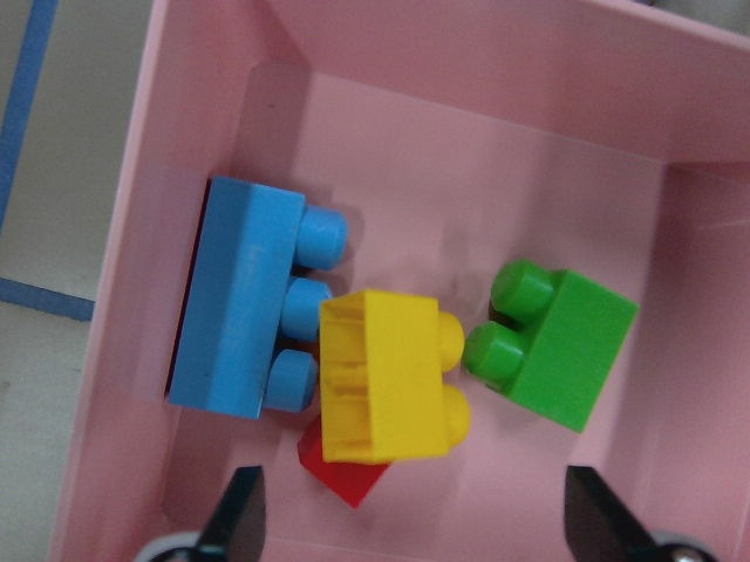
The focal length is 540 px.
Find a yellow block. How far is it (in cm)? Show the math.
Pixel: (387, 375)
Opposite edges: (391, 292), (397, 460)
Apparent size = sqrt((397 - 391)**2 + (460 - 292)**2) = 168 px
Physical size ~ 5.6 cm
Depth = focal length * physical size / apparent size = 540 * 5.6 / 168 = 18.0 cm
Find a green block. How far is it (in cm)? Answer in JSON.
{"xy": [563, 344], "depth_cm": 23.8}
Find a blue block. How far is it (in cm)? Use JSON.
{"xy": [247, 309], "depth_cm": 22.3}
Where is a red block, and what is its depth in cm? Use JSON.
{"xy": [346, 474], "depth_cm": 23.4}
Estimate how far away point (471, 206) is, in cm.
26.4
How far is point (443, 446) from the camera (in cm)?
18.5
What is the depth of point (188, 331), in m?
0.22
